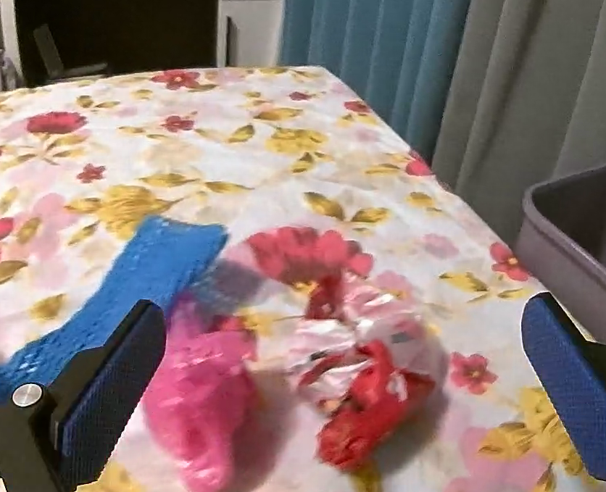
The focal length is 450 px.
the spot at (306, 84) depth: 57.2 centimeters
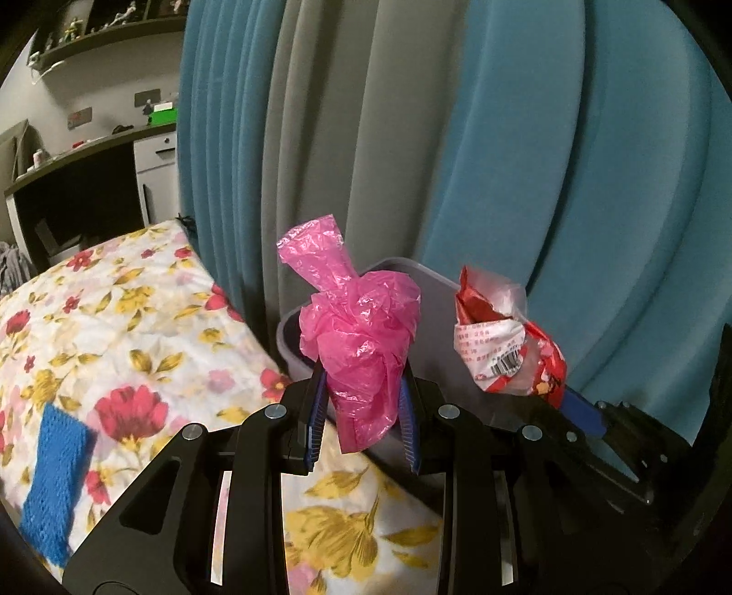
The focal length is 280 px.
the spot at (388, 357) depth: 9.8 centimeters
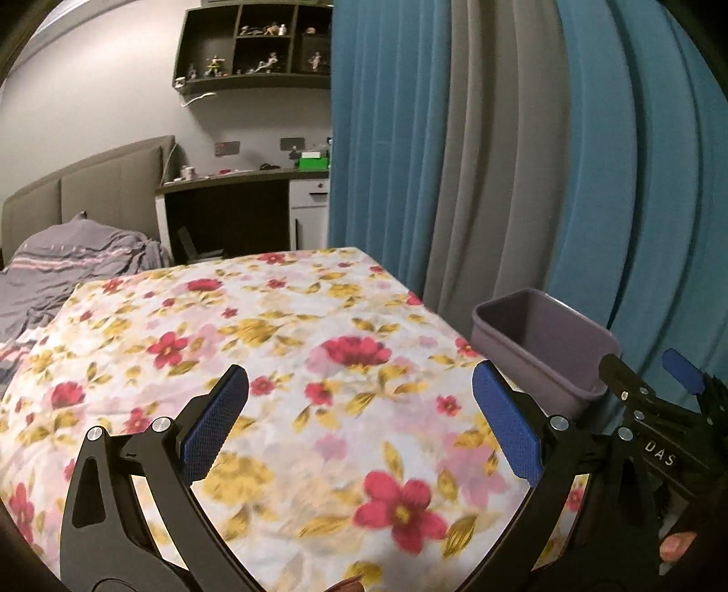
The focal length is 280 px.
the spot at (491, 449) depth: 22.1 centimeters
